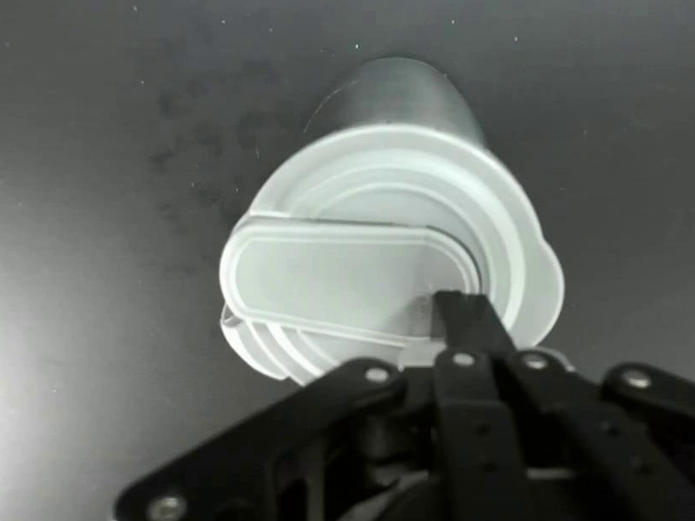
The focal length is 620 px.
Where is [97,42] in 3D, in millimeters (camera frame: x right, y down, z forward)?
(-155, -135, 391)

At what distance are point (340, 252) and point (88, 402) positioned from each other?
1.285ft

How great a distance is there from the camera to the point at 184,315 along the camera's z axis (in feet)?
1.502

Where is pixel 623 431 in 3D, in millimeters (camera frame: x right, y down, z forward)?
(43, 27, 97)

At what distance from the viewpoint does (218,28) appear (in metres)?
0.382

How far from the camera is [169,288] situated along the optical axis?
45.0 cm

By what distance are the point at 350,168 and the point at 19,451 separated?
0.474m

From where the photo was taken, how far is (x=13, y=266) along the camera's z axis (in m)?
0.453

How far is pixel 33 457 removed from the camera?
51.7cm

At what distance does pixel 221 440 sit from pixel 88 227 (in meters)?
0.377

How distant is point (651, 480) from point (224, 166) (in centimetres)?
36.3

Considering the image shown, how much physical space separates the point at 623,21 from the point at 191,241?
30.6cm

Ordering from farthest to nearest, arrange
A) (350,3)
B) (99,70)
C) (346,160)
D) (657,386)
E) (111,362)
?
(111,362) → (99,70) → (350,3) → (346,160) → (657,386)

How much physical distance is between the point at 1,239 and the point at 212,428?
20.9 centimetres

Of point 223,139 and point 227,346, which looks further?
point 227,346

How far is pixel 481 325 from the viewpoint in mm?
147

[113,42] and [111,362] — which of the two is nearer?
[113,42]

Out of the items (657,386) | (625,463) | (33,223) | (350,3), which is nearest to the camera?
(625,463)

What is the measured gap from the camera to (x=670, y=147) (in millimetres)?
388

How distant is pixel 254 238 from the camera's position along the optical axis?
7.00 inches

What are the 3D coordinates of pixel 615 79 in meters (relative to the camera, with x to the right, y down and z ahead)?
(0.161, -0.109, 0.376)

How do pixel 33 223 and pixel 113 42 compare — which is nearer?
pixel 113 42

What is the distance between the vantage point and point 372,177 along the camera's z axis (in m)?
0.174
